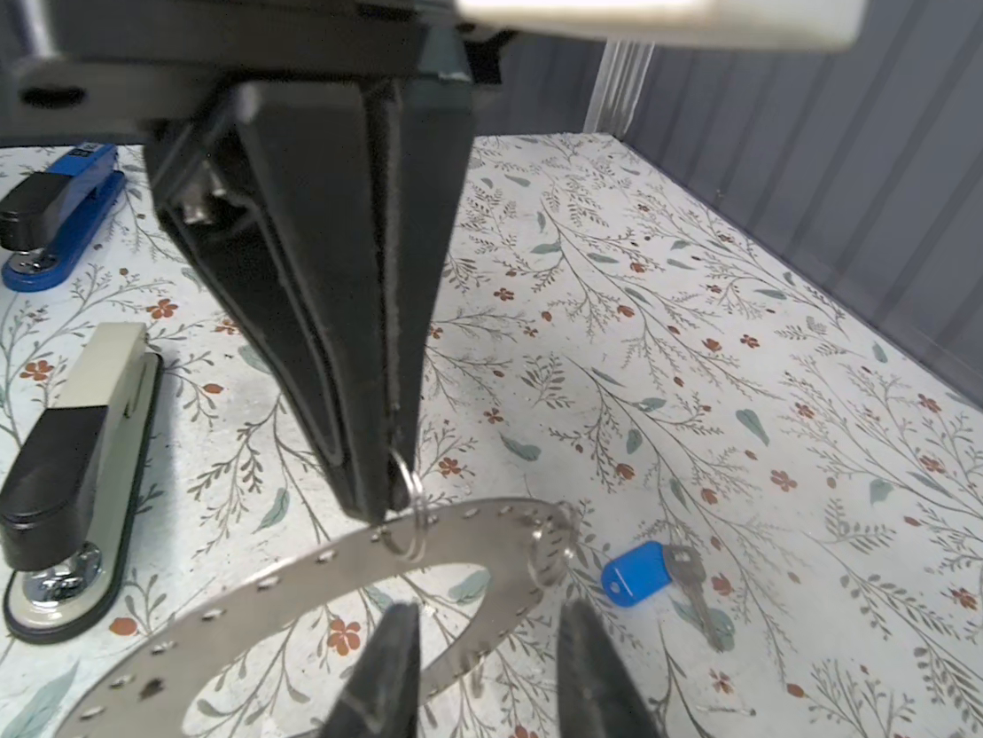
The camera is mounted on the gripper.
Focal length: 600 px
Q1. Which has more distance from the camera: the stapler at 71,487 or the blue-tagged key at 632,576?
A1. the blue-tagged key

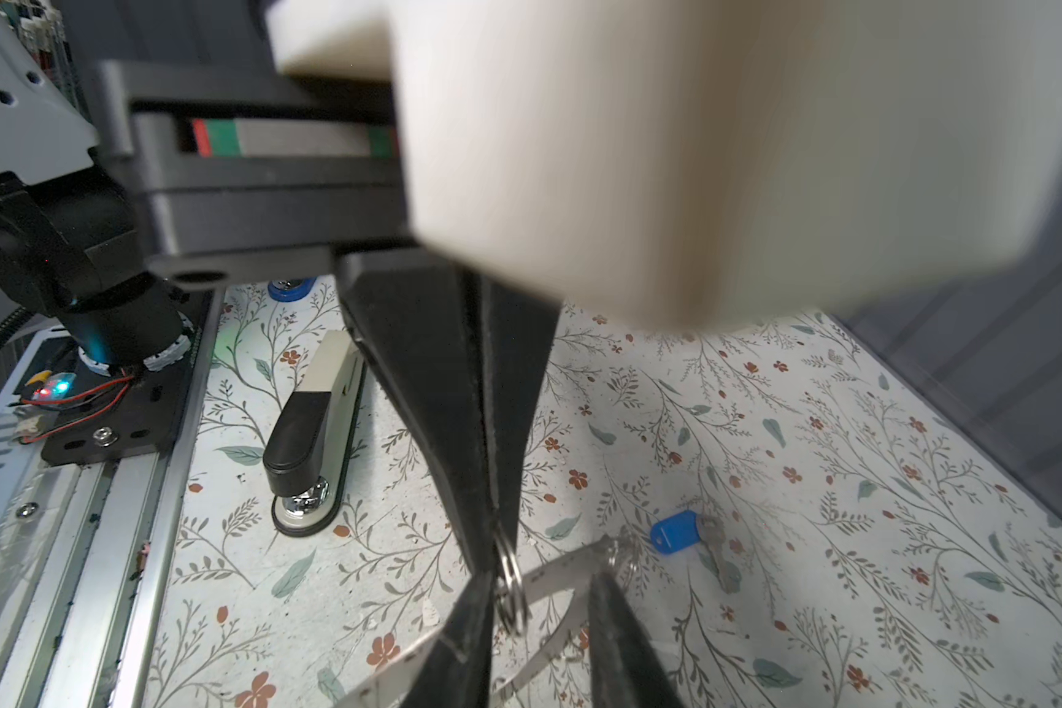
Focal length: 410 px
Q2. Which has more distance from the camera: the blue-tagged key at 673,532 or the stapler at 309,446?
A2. the blue-tagged key

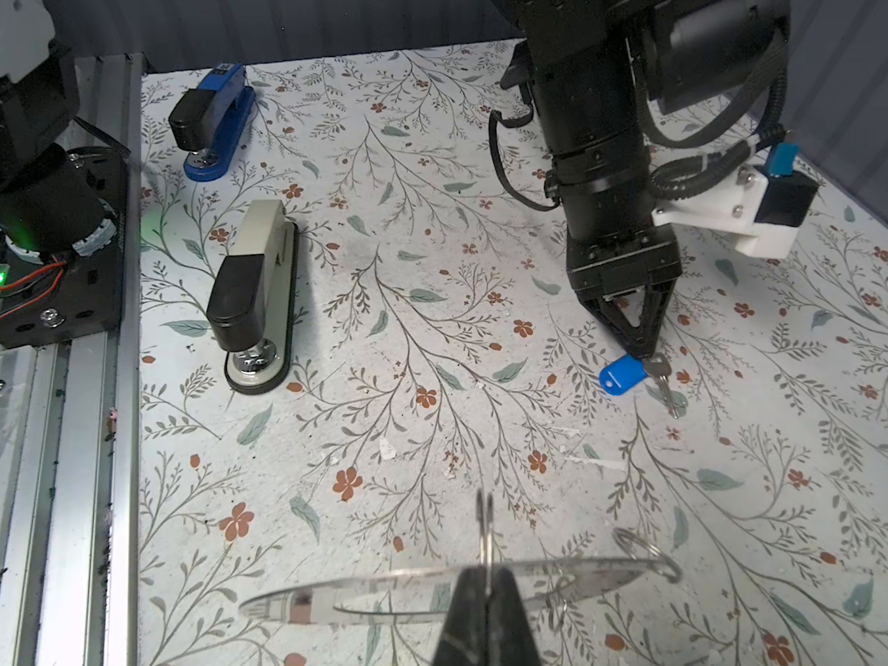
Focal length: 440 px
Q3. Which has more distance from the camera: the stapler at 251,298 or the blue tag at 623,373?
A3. the blue tag

